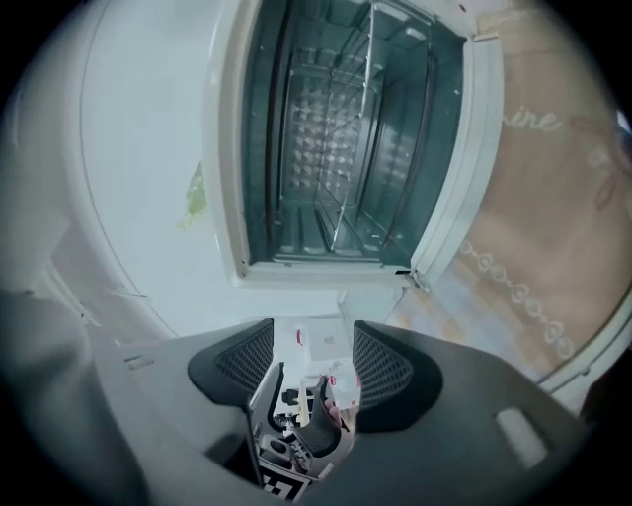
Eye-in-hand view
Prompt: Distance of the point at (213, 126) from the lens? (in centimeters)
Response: 7.5

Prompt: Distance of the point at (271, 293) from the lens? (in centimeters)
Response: 77.9

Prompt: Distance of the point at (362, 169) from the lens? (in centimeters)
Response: 31.7

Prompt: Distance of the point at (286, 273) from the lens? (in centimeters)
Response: 16.0

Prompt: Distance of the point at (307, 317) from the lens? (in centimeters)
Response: 94.9

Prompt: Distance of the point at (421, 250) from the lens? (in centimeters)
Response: 16.9

